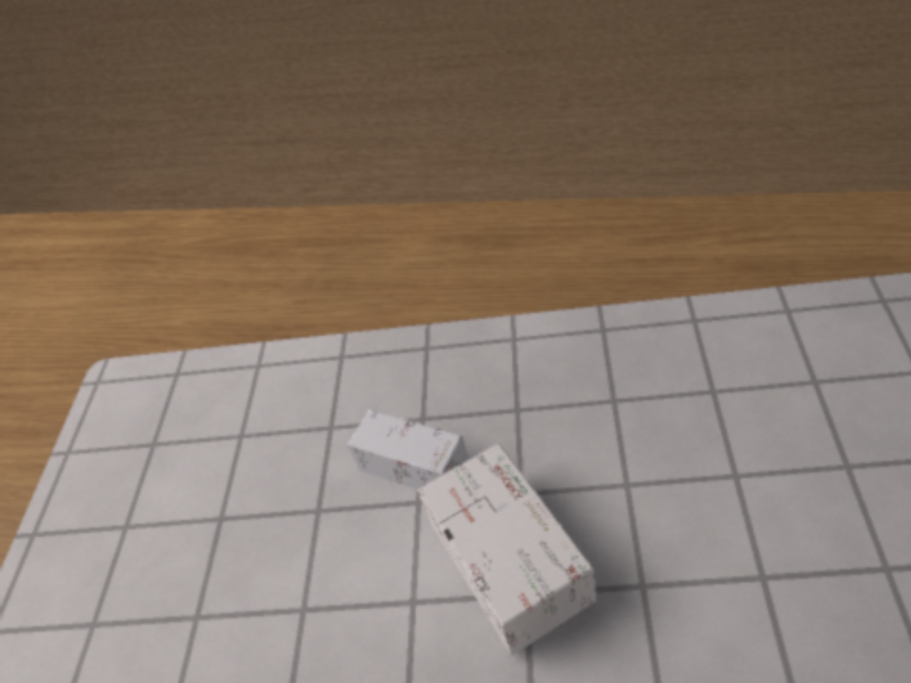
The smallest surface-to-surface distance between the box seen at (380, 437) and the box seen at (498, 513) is 6 millimetres.
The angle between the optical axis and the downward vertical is 43 deg.
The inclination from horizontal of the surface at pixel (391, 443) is 0 deg.
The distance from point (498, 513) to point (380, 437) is 79 millimetres.
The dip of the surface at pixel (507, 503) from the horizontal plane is 0 deg.
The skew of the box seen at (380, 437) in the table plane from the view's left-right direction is 25 deg.
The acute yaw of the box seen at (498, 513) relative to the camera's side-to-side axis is 61 deg.
